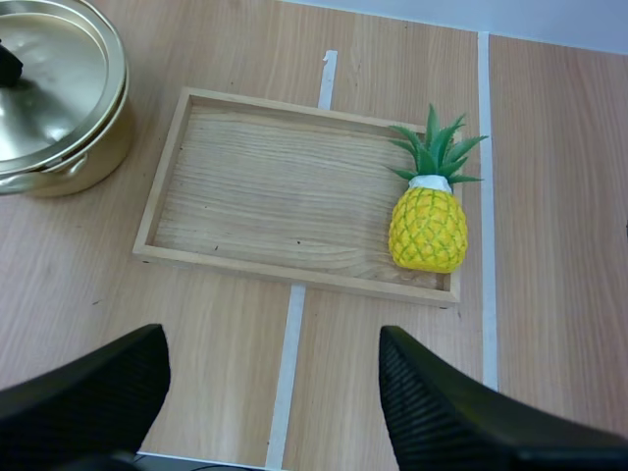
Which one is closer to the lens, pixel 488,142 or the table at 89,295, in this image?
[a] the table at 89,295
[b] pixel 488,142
a
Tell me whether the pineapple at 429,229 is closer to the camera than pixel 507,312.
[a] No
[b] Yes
b
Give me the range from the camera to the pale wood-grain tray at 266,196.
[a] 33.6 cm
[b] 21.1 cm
a
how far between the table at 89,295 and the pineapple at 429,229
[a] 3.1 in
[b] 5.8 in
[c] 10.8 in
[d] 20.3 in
c
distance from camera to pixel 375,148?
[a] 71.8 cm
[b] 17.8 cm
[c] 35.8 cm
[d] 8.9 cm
c
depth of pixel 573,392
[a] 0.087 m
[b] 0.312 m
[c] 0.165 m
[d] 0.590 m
b
